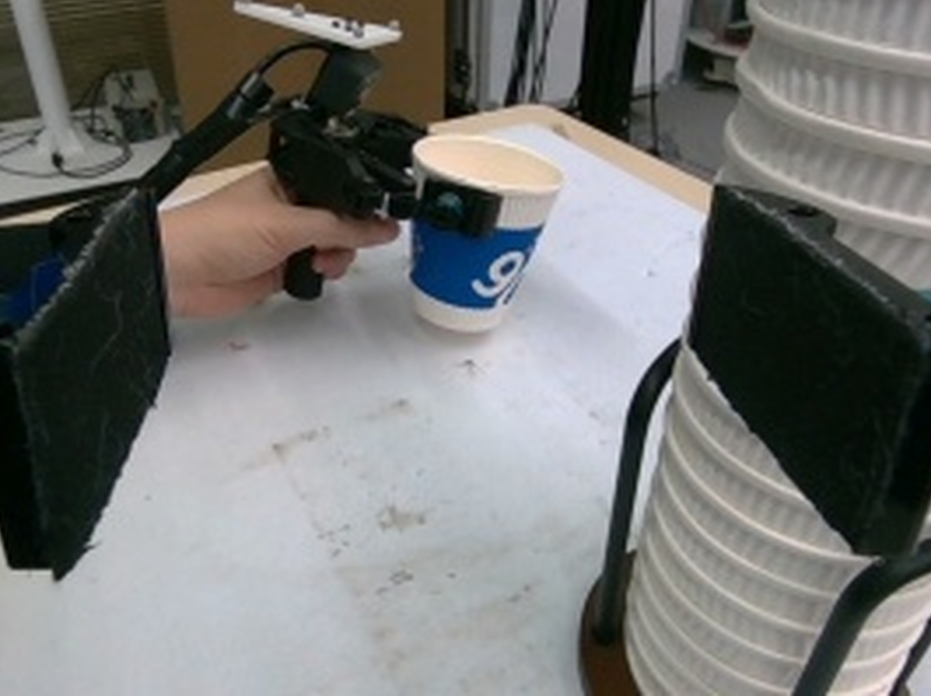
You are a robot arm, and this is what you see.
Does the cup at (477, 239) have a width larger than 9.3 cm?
No.
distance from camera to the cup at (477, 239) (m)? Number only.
0.388
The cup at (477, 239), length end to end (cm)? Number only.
10.9
